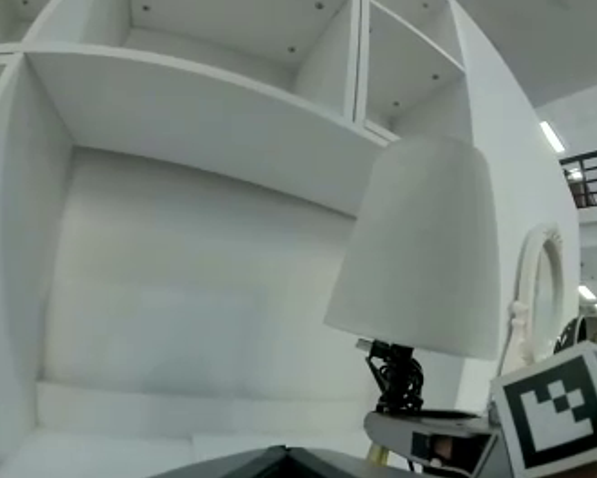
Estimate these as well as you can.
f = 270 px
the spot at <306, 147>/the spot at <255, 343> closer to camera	spot at <306, 147>
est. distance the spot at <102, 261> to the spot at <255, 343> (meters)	0.330
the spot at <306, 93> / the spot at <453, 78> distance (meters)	0.346
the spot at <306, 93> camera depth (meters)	0.528
